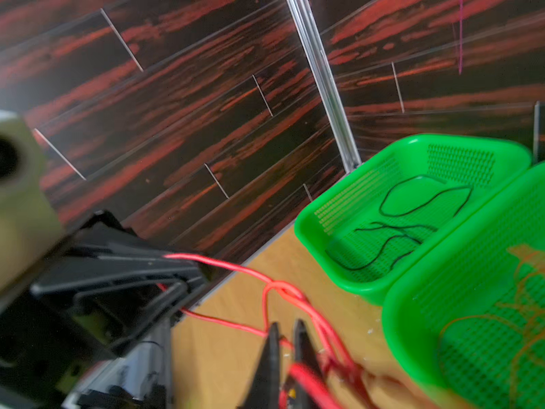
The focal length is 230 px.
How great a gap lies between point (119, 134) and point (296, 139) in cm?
46.2

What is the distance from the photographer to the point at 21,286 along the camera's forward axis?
119mm

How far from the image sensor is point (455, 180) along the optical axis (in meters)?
0.47

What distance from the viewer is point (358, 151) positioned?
771 mm

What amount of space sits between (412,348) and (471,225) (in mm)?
174

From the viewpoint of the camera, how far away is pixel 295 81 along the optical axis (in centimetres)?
66.4

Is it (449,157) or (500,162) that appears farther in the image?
(449,157)

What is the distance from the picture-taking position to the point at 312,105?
0.71 metres

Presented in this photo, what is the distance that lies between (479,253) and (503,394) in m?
0.15

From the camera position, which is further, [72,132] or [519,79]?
[72,132]

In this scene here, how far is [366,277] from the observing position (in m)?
0.42

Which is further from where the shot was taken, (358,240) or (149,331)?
(358,240)

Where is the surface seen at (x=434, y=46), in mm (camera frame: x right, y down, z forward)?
(293, -268, 394)

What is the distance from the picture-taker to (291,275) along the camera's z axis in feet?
1.75

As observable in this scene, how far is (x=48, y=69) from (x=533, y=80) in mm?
832

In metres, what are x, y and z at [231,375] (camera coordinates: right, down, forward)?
(-0.073, 0.293, 0.427)

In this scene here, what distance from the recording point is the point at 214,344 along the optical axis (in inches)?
19.78

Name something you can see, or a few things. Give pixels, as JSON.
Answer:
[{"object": "knot-like crossing", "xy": [281, 287]}]
